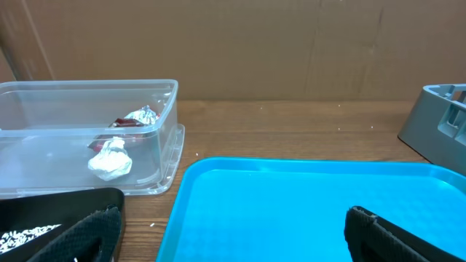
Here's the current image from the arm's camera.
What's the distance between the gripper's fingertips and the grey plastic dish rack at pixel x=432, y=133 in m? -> 0.447 m
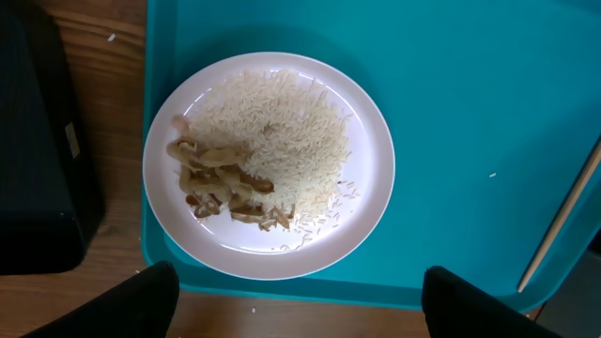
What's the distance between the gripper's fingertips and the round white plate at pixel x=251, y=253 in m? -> 0.184 m
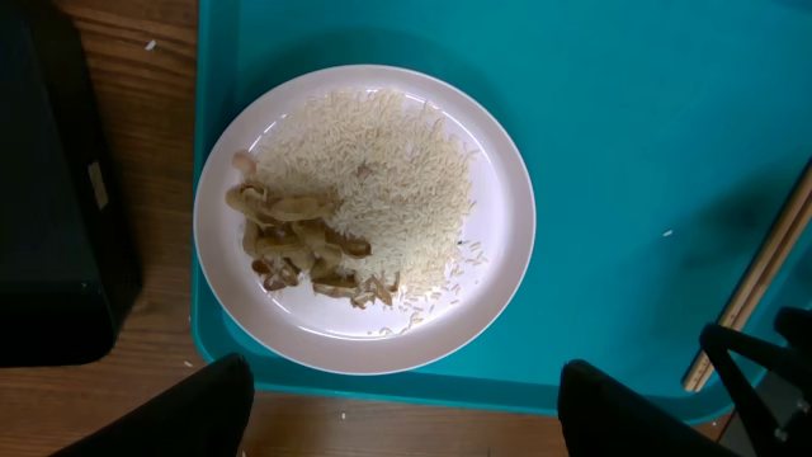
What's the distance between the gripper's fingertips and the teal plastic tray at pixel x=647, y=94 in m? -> 0.217 m
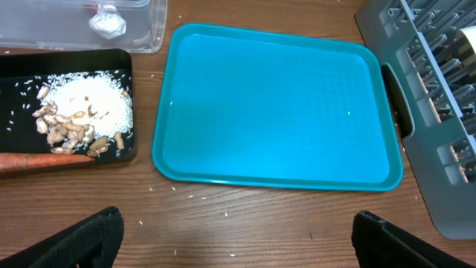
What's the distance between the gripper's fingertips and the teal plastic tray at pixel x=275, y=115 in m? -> 0.339 m
